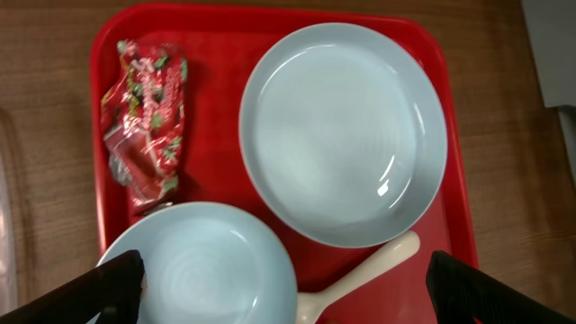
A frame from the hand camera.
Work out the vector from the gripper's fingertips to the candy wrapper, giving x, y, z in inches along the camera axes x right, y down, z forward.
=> (-4.0, -3.0, 4.2)
